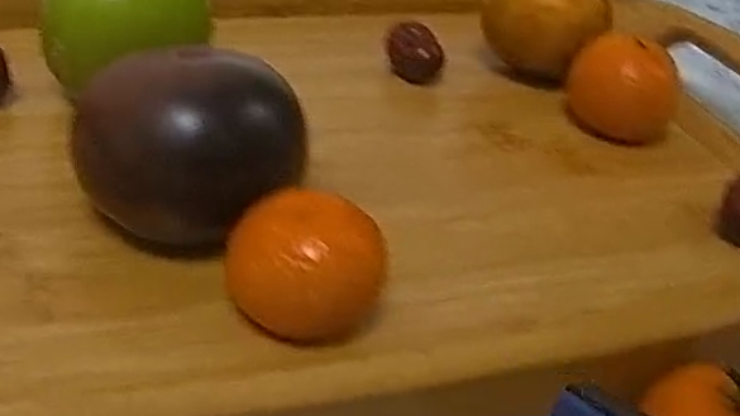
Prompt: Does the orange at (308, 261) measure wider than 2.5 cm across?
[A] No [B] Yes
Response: [B]

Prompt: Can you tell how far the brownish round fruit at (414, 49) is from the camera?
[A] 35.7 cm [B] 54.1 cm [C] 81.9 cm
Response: [A]

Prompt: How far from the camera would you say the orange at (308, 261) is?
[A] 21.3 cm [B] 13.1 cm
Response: [A]

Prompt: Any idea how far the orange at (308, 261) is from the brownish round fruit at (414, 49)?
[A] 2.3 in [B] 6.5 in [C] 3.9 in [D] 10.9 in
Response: [B]

